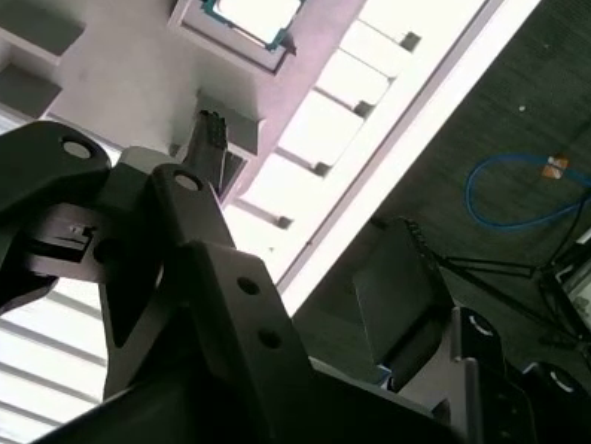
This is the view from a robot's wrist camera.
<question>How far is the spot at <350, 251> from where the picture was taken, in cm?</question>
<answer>139.4 cm</answer>
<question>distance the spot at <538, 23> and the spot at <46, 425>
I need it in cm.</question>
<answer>108.7 cm</answer>
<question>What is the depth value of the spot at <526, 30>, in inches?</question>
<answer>44.9 in</answer>
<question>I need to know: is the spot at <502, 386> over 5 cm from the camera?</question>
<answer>Yes</answer>
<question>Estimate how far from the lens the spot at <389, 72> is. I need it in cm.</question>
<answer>29.8 cm</answer>
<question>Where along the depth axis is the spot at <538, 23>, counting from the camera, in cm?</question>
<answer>113.2 cm</answer>
